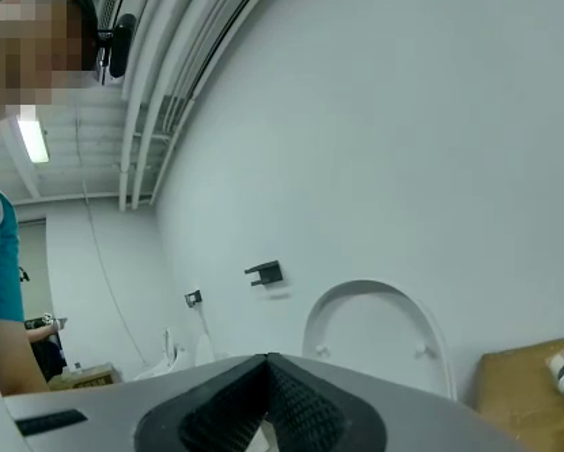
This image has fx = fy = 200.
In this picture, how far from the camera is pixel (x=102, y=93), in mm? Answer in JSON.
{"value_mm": 1320}
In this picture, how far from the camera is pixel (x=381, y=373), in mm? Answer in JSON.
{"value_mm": 370}
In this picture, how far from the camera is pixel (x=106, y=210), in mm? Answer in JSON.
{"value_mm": 2336}
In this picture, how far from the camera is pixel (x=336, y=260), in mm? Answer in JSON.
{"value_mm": 738}
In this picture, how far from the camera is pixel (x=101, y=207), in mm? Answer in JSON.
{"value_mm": 2301}
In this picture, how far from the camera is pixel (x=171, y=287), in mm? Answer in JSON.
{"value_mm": 2410}
